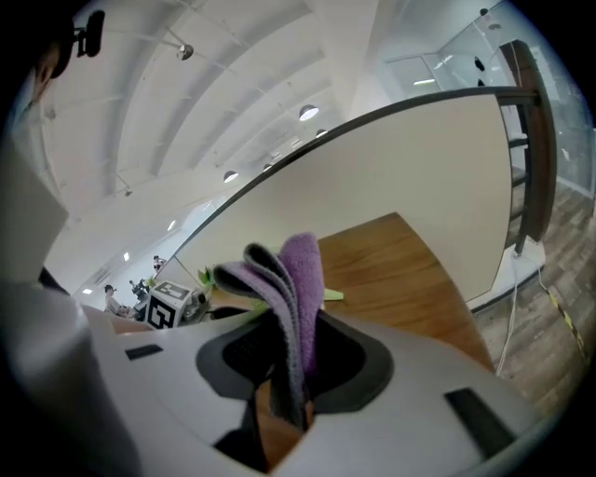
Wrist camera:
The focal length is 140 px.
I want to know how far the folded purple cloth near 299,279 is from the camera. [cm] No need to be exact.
Approximately 10 centimeters
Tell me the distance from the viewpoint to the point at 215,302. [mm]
Approximately 468 millimeters
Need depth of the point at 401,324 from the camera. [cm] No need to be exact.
Approximately 14 centimeters
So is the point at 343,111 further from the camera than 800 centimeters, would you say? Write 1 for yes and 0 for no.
0
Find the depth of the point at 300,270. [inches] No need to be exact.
Approximately 4 inches
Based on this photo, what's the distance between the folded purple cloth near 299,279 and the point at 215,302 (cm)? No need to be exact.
Approximately 54 centimeters
